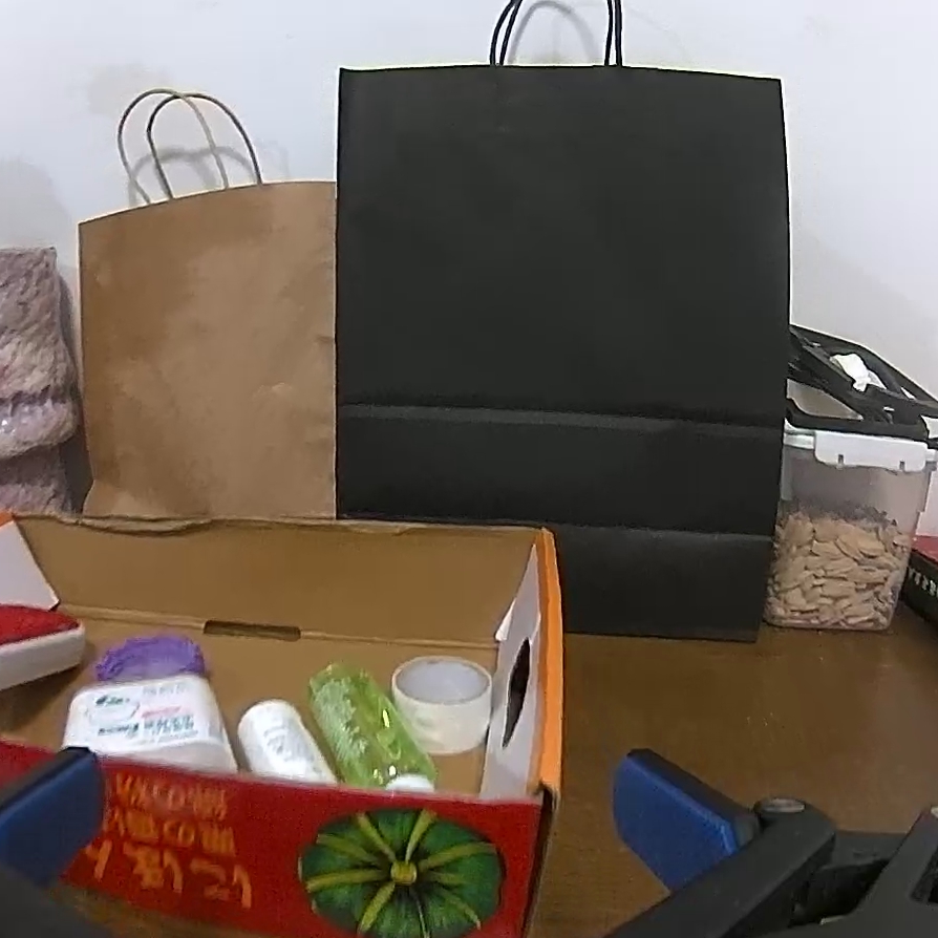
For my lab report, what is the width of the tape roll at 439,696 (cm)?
4.0cm
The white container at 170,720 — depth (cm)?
28.0cm
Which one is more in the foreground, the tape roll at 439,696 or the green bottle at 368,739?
the green bottle
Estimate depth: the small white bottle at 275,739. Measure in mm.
292mm
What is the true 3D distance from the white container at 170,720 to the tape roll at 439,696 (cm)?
12.5cm
